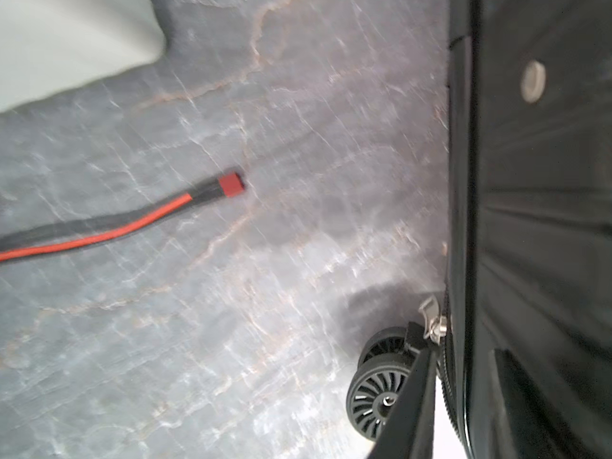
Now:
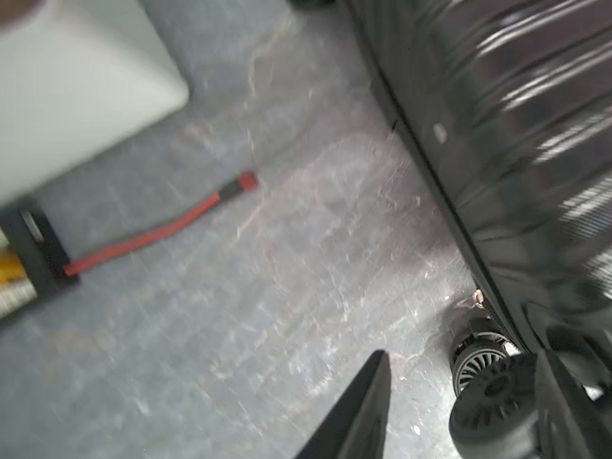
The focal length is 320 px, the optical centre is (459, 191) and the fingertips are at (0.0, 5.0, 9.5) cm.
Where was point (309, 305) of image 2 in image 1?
[290, 355]
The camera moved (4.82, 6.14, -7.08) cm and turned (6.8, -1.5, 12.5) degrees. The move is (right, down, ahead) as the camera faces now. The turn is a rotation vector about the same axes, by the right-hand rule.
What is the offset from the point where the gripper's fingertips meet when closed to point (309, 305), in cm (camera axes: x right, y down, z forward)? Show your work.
Same point in image 1: (290, 355)
Lens distortion: small
With the camera's turn undone = (290, 355) rotated by (-6.8, 1.5, -12.5) degrees = (334, 439)
Shift in y = 439 - 305 = 134 px
Pixels from centre = 439 - 191 = 248 px
Depth = (focal length * move down - pixels from centre * move ahead) / shift = (320 * 6.14 - 248 * (-7.08)) / 134 = (1964.8 - (-1755.84)) / 134 = 3720.64 / 134 = 27.8 cm
Right of the camera ~ -13.1 cm
Down from the camera ~ 9.3 cm
From the fingertips = (right, down, depth) - fingertips = (-13.1, 9.3, 27.8) - (0.0, 5.0, 9.5) = (-13.1, 4.3, 18.3) cm
Is that point where the fingertips would close? no
